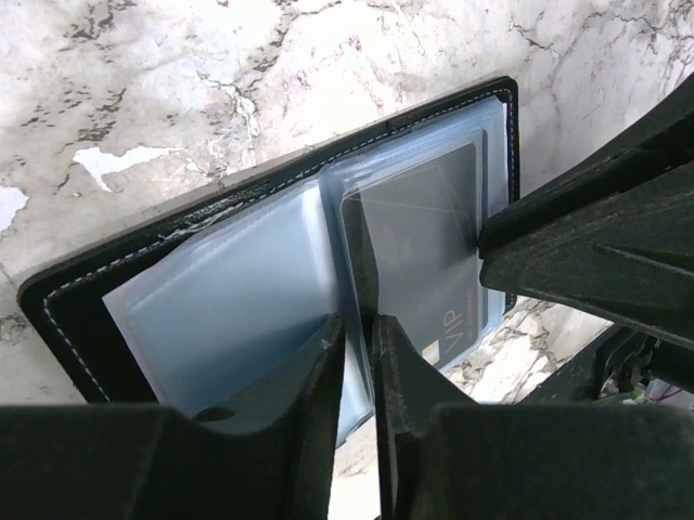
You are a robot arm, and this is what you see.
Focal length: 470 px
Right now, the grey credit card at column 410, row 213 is 39mm from the gripper tips.
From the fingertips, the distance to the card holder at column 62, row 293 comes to 80mm.
